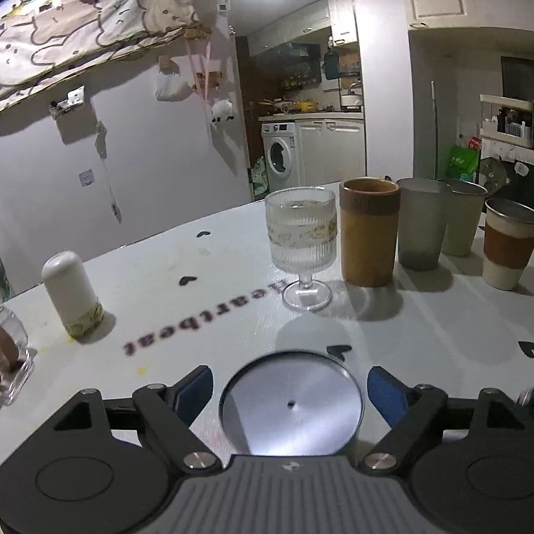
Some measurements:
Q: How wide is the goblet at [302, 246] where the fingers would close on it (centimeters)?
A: Approximately 7 centimeters
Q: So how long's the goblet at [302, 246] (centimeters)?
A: Approximately 14 centimeters
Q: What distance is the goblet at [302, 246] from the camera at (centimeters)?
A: Approximately 29 centimeters
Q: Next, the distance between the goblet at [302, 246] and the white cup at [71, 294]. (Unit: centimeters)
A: Approximately 29 centimeters
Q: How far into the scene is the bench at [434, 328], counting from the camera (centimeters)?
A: Approximately 29 centimeters
